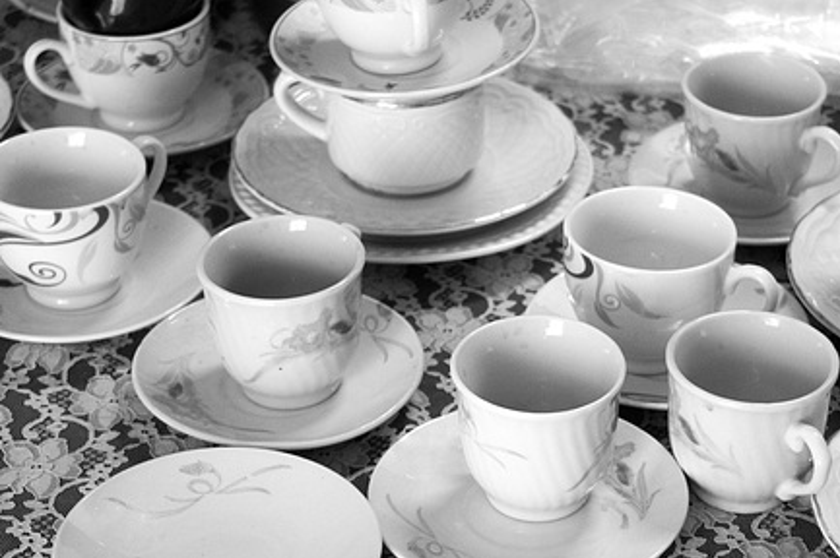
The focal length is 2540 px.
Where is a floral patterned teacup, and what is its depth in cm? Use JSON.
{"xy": [652, 266], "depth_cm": 102.9}
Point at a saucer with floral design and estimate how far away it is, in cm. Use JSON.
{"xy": [524, 549], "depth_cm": 92.3}
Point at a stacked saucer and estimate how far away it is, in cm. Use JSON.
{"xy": [458, 210], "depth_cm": 109.1}
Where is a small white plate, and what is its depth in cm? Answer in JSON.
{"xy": [466, 239], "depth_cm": 108.1}
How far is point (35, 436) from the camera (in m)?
0.98
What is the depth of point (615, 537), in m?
0.93
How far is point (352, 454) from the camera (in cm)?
98.0
